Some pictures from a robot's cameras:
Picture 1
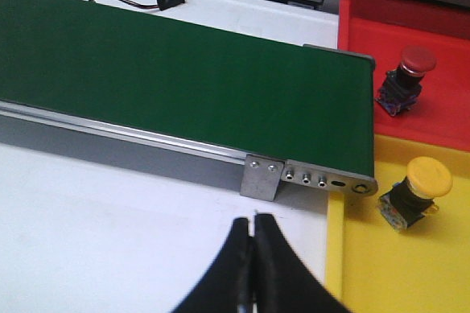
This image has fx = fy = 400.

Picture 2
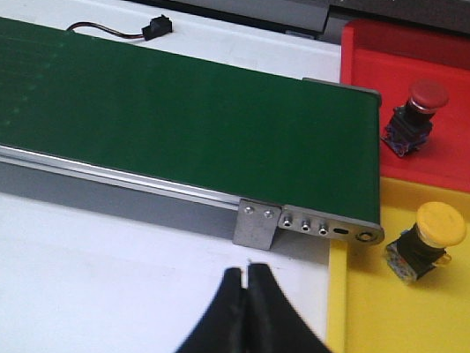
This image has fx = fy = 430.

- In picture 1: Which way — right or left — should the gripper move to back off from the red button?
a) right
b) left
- b
